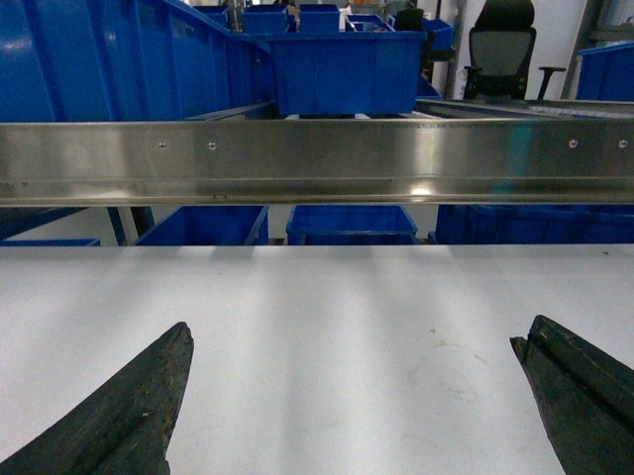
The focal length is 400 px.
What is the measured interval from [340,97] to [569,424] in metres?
0.929

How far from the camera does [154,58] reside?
1.636ft

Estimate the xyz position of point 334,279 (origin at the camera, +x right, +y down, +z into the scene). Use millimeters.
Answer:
(10, 40, 496)

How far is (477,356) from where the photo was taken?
1.259 ft

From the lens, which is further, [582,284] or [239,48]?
[239,48]

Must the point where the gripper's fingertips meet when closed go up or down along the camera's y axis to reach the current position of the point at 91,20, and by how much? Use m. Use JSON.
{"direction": "up", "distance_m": 0.260}

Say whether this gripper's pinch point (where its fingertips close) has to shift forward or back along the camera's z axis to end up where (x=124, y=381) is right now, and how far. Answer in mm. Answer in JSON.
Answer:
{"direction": "back", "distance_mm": 24}

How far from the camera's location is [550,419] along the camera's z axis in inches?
3.36

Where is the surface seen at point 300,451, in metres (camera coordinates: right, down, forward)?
(-0.019, 0.154, 0.300)

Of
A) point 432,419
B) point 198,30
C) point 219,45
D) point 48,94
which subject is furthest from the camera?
point 219,45

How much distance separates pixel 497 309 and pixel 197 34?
616 millimetres

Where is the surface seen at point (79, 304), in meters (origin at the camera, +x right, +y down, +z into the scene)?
(-0.281, 0.065, 0.456)

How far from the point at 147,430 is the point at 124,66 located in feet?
1.540

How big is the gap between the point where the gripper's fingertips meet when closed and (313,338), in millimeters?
314

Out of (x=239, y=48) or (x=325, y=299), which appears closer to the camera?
(x=325, y=299)

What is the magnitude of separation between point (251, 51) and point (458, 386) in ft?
2.828

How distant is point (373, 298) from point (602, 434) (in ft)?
1.269

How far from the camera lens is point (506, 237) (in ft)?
2.740

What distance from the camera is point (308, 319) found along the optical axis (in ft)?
1.417

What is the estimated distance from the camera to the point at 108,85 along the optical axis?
43.9cm

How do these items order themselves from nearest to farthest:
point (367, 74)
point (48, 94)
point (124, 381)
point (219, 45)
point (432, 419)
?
point (124, 381), point (432, 419), point (48, 94), point (219, 45), point (367, 74)

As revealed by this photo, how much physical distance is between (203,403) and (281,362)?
0.253 ft

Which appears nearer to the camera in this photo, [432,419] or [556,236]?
[432,419]

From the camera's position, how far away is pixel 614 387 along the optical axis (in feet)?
0.243

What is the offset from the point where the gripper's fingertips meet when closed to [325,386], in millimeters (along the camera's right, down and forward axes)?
(-10, 100, 253)

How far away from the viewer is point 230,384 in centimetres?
35.5

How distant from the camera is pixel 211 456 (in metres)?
0.296
